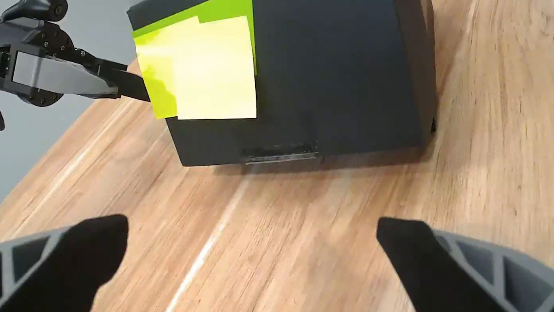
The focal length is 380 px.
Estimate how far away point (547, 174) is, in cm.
24.6
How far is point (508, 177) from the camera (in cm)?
26.0
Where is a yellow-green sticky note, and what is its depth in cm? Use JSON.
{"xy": [214, 68], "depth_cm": 30.2}
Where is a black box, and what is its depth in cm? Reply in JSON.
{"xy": [341, 2], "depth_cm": 24.5}
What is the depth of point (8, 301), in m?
0.063
